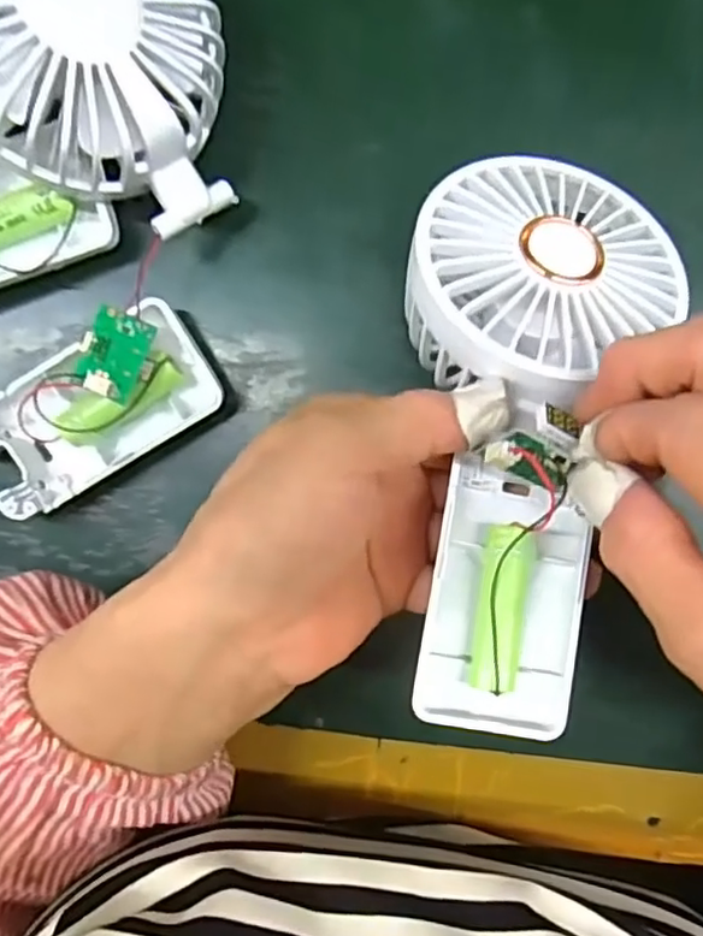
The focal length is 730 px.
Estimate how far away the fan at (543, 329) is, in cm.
21.4
